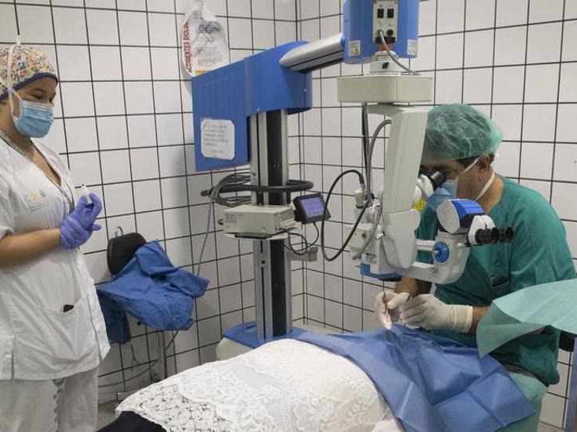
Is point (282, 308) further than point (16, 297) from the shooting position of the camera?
Yes

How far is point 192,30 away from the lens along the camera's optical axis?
270 cm

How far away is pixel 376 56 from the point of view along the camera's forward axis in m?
1.27

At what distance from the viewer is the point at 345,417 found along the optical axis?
125 centimetres

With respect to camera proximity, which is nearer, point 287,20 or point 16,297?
point 16,297

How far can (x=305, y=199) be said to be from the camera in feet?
6.95

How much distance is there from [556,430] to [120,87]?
2.56 metres

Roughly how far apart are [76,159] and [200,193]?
616mm

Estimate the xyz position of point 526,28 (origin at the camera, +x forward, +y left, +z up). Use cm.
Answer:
(216, -97, 76)

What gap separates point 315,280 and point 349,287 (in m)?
0.28

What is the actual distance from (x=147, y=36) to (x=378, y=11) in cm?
167

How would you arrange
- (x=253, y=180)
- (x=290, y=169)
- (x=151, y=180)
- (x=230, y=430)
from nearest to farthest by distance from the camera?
(x=230, y=430)
(x=253, y=180)
(x=151, y=180)
(x=290, y=169)

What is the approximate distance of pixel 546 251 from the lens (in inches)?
59.3

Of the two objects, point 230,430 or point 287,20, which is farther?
point 287,20

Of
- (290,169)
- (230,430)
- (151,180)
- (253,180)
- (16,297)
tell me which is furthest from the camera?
(290,169)

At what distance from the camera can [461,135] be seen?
1.54m

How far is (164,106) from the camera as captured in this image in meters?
2.72

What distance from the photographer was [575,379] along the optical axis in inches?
53.0

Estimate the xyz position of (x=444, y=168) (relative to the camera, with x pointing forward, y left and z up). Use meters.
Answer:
(1.61, -0.47, 0.14)

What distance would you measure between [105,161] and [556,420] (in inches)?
94.5

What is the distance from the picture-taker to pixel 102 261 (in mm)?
2649

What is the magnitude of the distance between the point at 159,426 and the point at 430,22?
83.5 inches

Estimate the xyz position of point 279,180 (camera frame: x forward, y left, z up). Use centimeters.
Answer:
(214, 4, 14)
